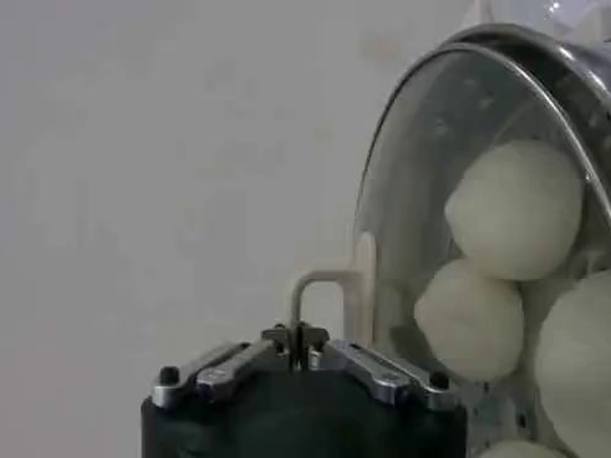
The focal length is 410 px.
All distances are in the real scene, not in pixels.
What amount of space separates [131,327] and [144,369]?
0.05 meters

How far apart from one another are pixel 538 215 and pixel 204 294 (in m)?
0.39

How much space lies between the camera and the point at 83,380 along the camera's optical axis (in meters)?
0.47

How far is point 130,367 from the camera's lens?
479 mm

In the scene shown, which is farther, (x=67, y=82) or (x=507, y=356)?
(x=67, y=82)

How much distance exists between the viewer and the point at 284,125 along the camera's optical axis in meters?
0.54

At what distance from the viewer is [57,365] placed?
0.47 m

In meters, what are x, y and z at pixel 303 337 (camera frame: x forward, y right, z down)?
(0.185, -0.002, 0.049)

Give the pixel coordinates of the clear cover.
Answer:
(424, 187)

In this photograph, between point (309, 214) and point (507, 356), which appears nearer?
point (507, 356)

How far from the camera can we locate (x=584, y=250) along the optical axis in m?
0.21

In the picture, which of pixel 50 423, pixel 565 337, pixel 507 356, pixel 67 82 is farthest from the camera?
pixel 67 82

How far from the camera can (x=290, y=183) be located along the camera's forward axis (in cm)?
53.5

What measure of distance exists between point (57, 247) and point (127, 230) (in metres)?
0.09

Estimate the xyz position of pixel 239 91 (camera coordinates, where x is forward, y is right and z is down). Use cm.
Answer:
(54.1, -8.9, -18.3)

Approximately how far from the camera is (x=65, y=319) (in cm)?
47.5

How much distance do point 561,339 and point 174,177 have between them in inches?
17.91

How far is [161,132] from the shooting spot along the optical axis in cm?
51.9
